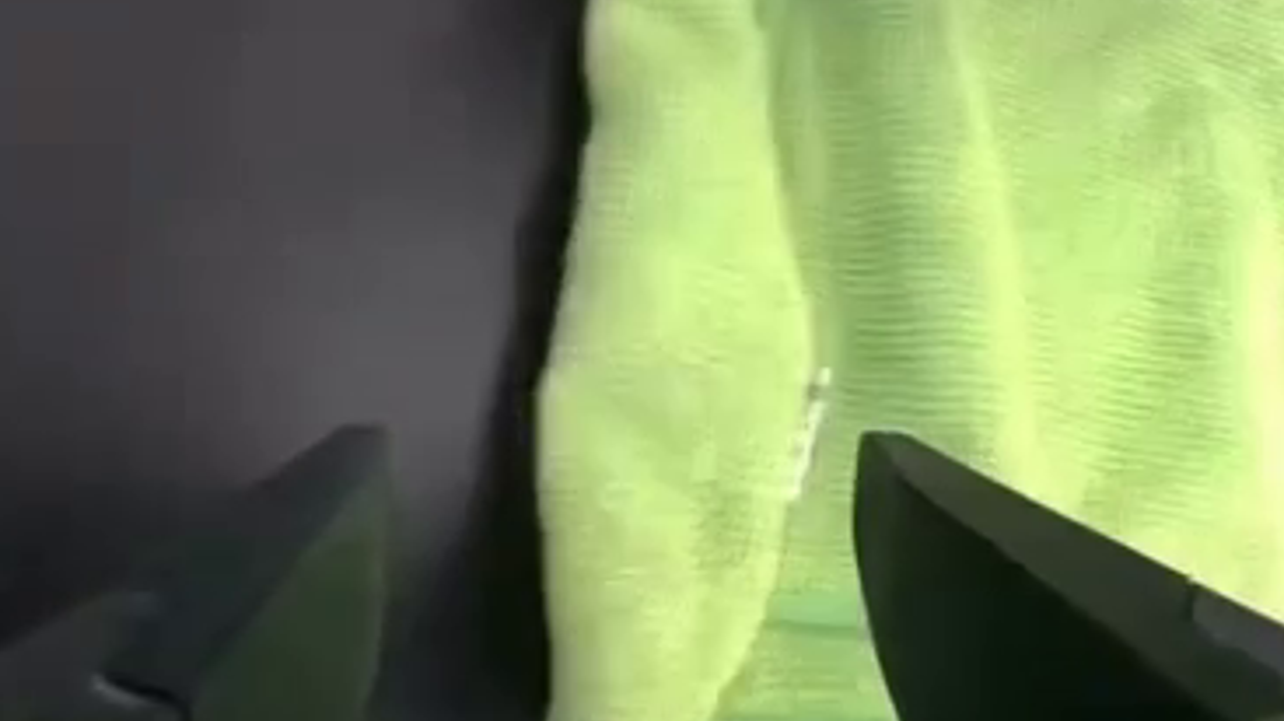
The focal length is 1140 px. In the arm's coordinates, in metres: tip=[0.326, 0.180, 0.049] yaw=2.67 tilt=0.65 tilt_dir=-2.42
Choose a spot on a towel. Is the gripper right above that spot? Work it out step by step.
Towel: at (1082, 236)
Spot straight below the gripper: (492, 495)
Error right in the image ~ 0.102 m
Error up in the image ~ 0.044 m
Image right, in the arm's axes = (cos(yaw), sin(yaw)) = (cos(2.67), sin(2.67)) = (-0.891, 0.454)
Image up, in the arm's axes = (-sin(yaw), cos(yaw)) = (-0.454, -0.891)
Move = error right * image right + error up * image up = 0.102 * (-0.891, 0.454) + 0.044 * (-0.454, -0.891) = (-0.111, 0.007) m
Target = tip + move = (0.326, 0.180) + (-0.111, 0.007) = (0.215, 0.187) m
Length of the move = sqrt((-0.111)**2 + 0.007**2) = 0.111 m
Lined up (within 0.02 m)? 0.111 >= 0.02, so no
